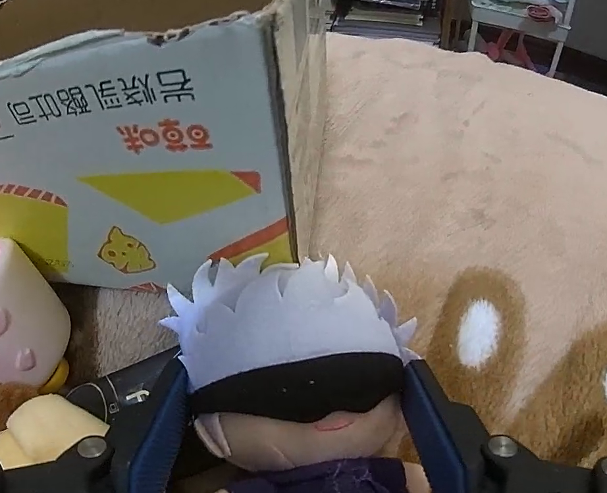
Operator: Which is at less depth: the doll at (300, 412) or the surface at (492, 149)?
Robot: the doll at (300, 412)
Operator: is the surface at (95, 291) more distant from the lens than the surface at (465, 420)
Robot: yes
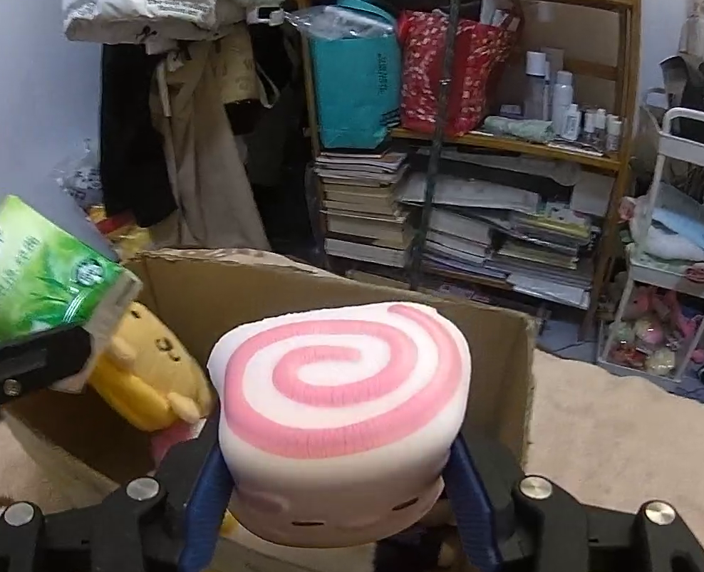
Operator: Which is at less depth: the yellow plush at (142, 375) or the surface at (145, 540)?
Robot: the surface at (145, 540)
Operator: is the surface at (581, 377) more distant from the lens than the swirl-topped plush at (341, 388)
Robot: yes
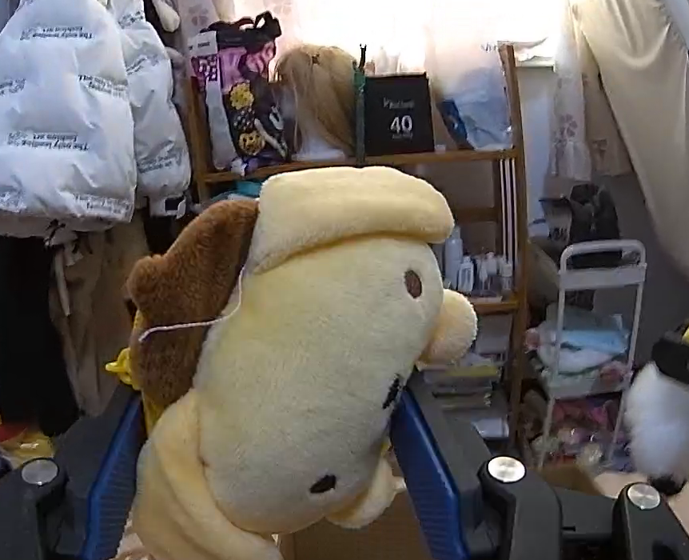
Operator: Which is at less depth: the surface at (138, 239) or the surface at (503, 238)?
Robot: the surface at (138, 239)
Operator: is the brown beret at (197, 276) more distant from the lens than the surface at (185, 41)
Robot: no
